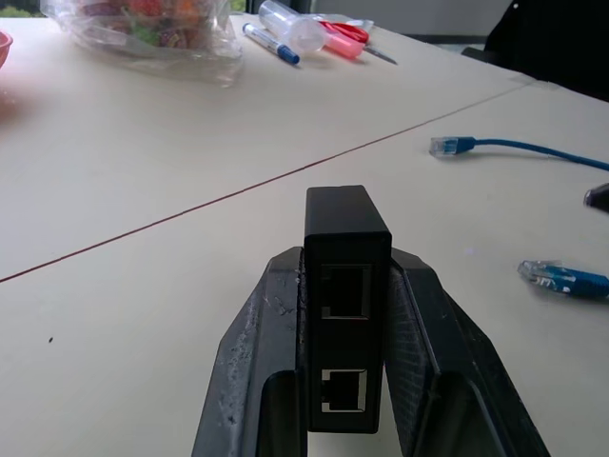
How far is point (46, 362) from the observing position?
115 millimetres

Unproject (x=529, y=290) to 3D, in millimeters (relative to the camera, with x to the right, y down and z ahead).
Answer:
(107, 29, 177)

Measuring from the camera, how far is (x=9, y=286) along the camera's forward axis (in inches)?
5.35

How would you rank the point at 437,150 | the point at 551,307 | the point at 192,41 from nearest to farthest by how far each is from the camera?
the point at 551,307 < the point at 437,150 < the point at 192,41

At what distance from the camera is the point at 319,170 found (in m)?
0.238

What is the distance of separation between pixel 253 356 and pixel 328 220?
3.8 cm

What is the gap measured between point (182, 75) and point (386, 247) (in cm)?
31.2

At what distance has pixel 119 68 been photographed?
327 millimetres

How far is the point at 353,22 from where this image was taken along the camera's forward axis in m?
0.653

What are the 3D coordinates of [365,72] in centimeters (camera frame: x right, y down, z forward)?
(7.2, -18.4, 43.8)

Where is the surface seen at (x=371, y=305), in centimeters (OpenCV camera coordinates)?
(1.5, 1.7, 8.4)

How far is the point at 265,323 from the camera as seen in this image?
6.5 centimetres

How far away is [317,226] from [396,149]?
212 mm

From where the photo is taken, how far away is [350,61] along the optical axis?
47.0cm

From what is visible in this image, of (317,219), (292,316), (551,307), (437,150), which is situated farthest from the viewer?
(437,150)

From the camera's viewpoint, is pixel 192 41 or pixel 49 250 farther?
pixel 192 41

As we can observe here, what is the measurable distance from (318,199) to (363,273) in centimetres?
2.9

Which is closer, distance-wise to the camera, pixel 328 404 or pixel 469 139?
pixel 328 404

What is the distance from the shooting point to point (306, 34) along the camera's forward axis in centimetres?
44.3

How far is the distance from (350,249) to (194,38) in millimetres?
367

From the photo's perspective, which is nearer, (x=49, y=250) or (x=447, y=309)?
(x=447, y=309)

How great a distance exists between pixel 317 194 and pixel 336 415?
5.8 cm

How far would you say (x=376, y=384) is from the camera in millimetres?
88
